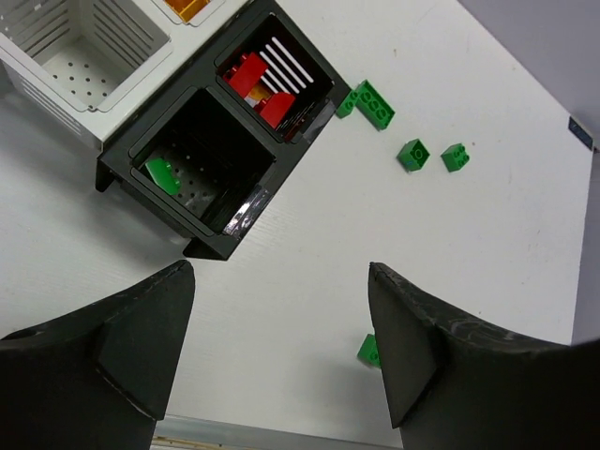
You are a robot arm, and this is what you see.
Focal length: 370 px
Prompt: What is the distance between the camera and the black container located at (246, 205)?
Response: The depth is 0.271 metres.

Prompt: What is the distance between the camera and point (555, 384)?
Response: The depth is 0.047 metres.

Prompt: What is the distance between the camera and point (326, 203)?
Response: The depth is 0.463 metres.

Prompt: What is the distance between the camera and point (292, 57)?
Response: The depth is 0.319 metres.

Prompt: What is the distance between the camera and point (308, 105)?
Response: The depth is 0.338 metres.

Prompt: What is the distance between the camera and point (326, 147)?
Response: The depth is 0.467 metres.

